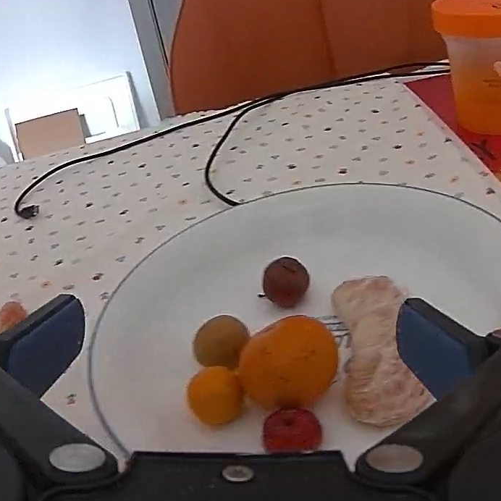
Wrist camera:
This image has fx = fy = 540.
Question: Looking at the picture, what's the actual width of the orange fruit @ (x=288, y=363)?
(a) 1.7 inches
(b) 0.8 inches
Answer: a

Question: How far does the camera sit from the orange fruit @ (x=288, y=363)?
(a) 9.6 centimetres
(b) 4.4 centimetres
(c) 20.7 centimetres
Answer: c

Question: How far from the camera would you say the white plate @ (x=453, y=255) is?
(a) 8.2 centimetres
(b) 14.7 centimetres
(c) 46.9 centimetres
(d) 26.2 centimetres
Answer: d

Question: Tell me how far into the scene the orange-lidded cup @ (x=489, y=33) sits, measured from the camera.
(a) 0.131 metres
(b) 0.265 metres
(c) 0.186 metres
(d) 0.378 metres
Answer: d

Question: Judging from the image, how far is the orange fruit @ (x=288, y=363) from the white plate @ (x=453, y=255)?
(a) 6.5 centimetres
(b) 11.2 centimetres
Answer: b

